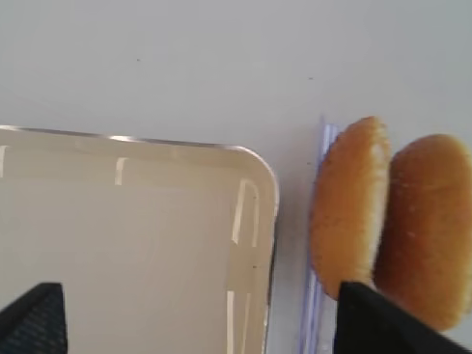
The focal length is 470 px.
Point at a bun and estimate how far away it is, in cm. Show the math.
Location: (347, 211)
Opposite edges: (331, 296), (365, 119)
Span in the image = sqrt((365 - 331)^2 + (296 - 119)^2) = 180 px
Real span ≈ 8.2 cm
Distance from the camera = focal length * real span / span in the image = 470 * 8.2 / 180 = 21.4 cm
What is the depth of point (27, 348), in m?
0.10
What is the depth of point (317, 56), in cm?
29.2
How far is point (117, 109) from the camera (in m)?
0.32
